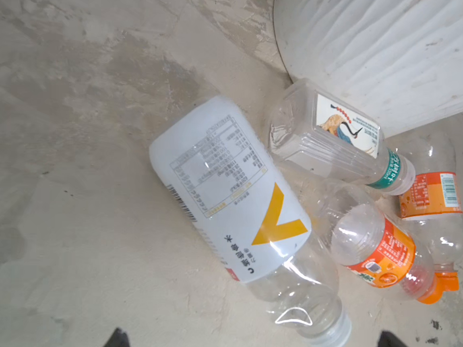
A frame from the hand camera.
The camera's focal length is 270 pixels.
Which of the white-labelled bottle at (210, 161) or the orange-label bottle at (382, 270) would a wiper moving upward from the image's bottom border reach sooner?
the orange-label bottle

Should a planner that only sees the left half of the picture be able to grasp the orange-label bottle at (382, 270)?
no

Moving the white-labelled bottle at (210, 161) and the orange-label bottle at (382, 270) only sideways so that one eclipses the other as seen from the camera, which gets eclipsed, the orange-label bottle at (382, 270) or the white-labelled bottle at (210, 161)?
the orange-label bottle

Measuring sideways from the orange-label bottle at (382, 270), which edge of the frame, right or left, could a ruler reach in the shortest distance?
right

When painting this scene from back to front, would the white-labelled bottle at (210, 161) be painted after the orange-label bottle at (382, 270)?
yes

